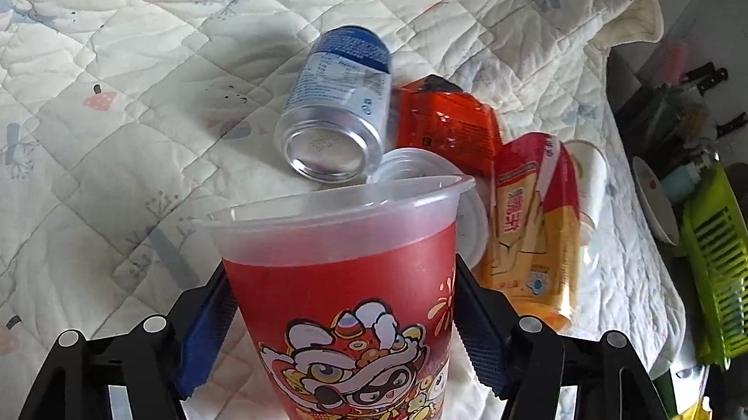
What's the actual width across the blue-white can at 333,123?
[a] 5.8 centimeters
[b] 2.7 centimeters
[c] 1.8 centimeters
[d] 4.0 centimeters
a
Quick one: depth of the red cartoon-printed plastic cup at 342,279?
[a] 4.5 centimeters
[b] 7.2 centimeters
b
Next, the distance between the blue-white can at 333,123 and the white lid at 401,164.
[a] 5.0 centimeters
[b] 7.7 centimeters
b
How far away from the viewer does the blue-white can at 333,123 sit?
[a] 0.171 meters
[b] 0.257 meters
a
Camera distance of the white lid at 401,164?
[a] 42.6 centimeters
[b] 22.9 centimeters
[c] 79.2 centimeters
b
